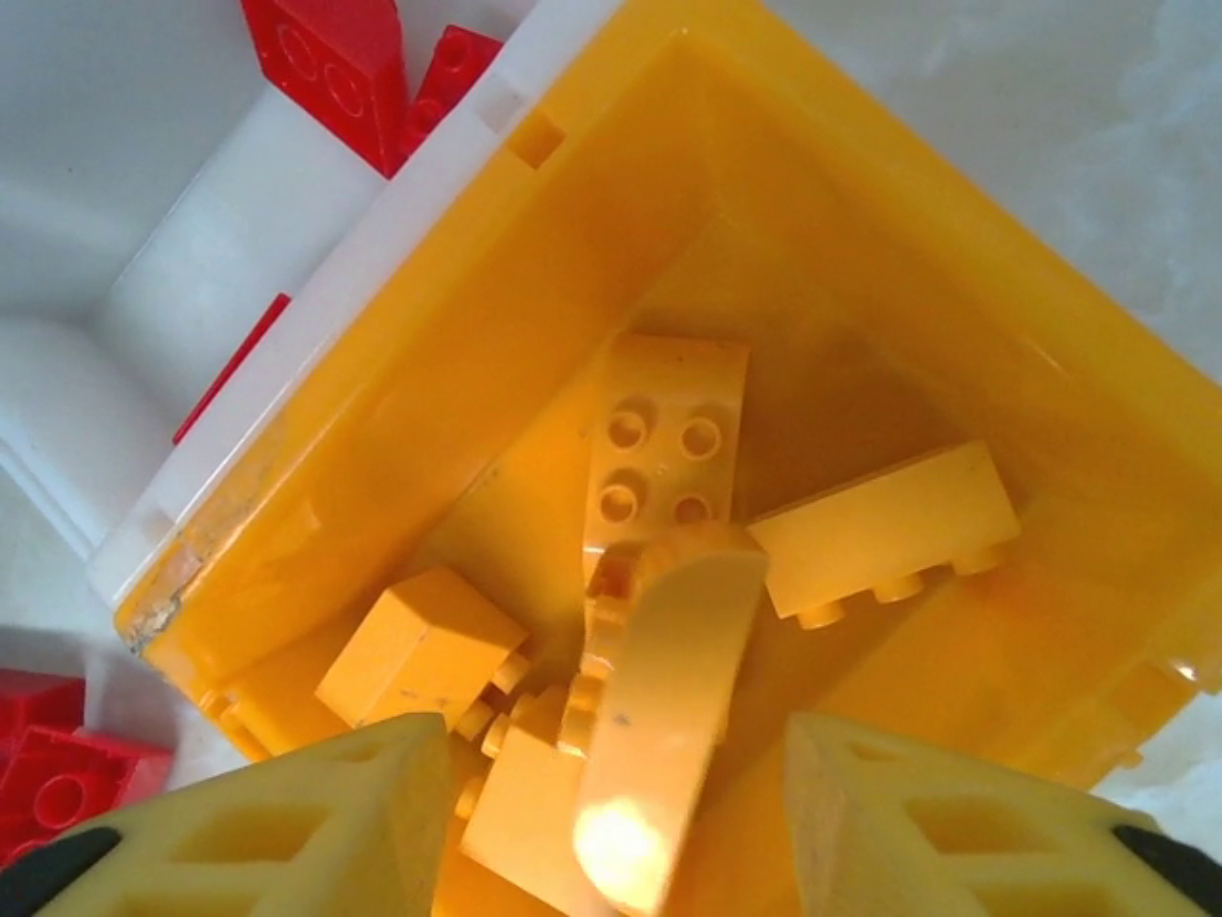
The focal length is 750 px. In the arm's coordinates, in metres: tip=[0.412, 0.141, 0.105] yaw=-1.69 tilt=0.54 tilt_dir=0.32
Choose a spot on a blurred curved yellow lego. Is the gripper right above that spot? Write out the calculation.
Blurred curved yellow lego: at (669, 688)
Spot straight below the gripper: (655, 694)
Offset right in the image ≈ 0.003 m
Offset up in the image ≈ 0.000 m
Image right, in the arm's axes = (cos(yaw), sin(yaw)) = (cos(-1.69), sin(-1.69)) = (-0.119, -0.993)
Image up, in the arm's axes = (-sin(yaw), cos(yaw)) = (0.993, -0.119)
Move = offset right · image right + offset up · image up = 0.003 · (-0.119, -0.993) + 0.000 · (0.993, -0.119) = (0.000, -0.003) m
New position = tip + move = (0.412, 0.141) + (0.000, -0.003) = (0.412, 0.138) m
Distance to move = √(0.000² + (-0.003)²) = 0.003 m
Lined up (within 0.02 m)? 0.003 < 0.02, so yes
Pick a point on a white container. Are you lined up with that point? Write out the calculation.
White container: at (210, 249)
Spot straight below the gripper: (655, 694)
Offset right in the image ≈ -0.138 m
Offset up in the image ≈ 0.100 m
Image right, in the arm's axes = (cos(yaw), sin(yaw)) = (cos(-1.69), sin(-1.69)) = (-0.119, -0.993)
Image up, in the arm's axes = (-sin(yaw), cos(yaw)) = (0.993, -0.119)
Move = offset right · image right + offset up · image up = -0.138 · (-0.119, -0.993) + 0.100 · (0.993, -0.119) = (0.116, 0.125) m
New position = tip + move = (0.412, 0.141) + (0.116, 0.125) = (0.528, 0.266) m
Distance to move = √(0.116² + 0.125²) = 0.171 m
Lined up (within 0.02 m)? 0.171 ≥ 0.02, so no
